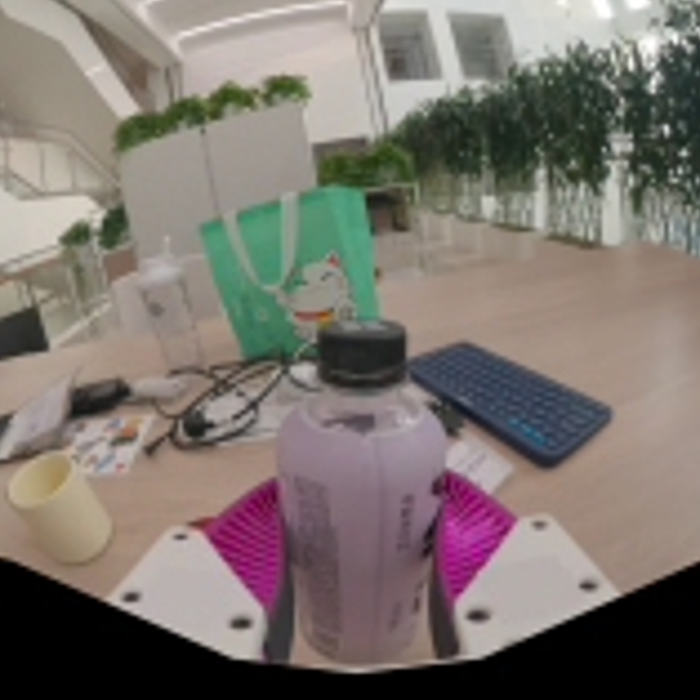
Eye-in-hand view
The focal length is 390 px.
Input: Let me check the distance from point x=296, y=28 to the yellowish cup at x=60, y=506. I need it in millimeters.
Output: About 8543 mm.
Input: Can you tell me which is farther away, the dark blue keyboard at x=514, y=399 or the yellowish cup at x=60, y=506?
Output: The dark blue keyboard.
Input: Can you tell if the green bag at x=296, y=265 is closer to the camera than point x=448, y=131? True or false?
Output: True.
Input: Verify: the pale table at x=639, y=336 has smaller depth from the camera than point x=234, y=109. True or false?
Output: True.
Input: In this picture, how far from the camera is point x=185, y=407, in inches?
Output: About 22.0 in.
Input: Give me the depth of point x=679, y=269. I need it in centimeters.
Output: About 74.4 cm.
